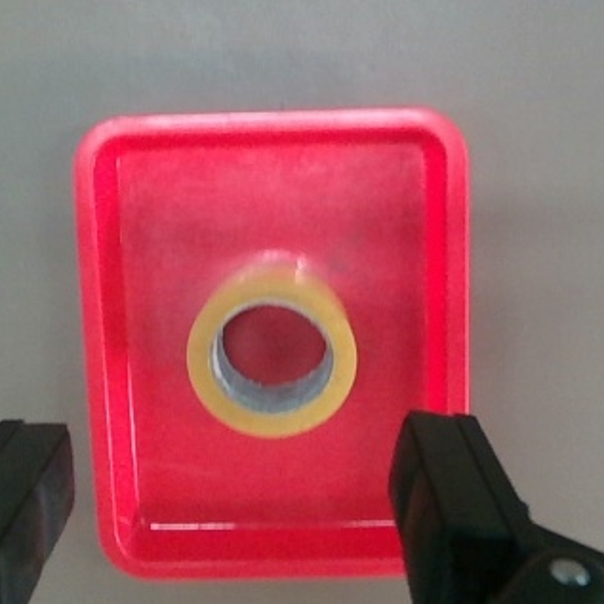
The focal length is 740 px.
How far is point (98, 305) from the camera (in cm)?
51.0
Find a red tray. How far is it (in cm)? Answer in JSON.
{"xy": [345, 201], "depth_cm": 52.4}
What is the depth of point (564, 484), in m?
0.55
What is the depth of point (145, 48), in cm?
51.7
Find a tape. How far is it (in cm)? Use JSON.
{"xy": [261, 410], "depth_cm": 50.0}
